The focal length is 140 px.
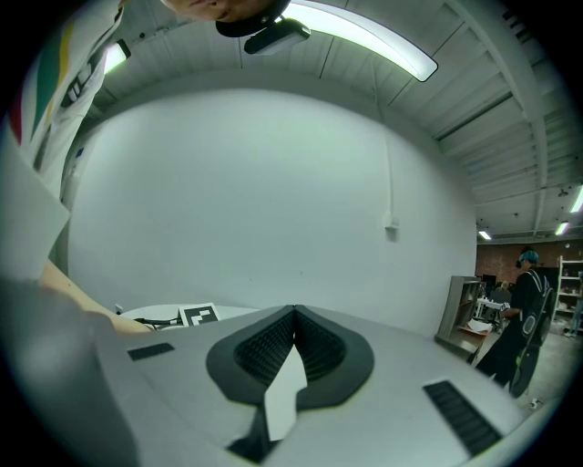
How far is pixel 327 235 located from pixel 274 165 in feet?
1.42

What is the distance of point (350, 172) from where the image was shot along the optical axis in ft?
2.26

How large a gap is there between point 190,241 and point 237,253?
23.8cm

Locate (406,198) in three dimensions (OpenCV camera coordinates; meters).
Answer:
(0.762, -0.246, 0.740)

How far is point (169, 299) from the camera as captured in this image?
1.747 ft

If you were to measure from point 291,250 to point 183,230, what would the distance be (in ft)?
1.75

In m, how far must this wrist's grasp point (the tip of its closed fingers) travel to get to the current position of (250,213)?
0.56

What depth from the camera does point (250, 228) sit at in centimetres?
60.9

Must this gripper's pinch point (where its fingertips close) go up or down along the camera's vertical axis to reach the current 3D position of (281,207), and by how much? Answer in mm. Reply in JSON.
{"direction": "up", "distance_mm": 184}

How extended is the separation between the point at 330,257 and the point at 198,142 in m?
0.94

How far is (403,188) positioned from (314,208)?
0.66m

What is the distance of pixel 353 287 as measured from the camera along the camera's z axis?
2.171 ft

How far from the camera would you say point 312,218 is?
2.130ft

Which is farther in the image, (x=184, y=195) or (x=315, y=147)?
(x=315, y=147)

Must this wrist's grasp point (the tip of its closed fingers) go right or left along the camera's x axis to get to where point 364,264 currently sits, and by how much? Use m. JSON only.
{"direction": "right", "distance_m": 0.396}

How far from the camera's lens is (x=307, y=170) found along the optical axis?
25.88 inches

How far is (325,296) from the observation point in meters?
0.64

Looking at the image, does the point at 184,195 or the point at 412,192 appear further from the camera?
the point at 412,192

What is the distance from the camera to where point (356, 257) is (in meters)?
0.67

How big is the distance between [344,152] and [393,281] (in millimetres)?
814

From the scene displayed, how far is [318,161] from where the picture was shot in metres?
0.67

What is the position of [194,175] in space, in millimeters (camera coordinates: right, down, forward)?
(-490, -302, 578)

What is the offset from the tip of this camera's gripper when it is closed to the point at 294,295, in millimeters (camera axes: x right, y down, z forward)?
(21, 234, 515)

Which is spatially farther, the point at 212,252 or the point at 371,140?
the point at 371,140

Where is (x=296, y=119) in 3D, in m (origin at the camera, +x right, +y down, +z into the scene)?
(0.028, -0.682, 0.665)
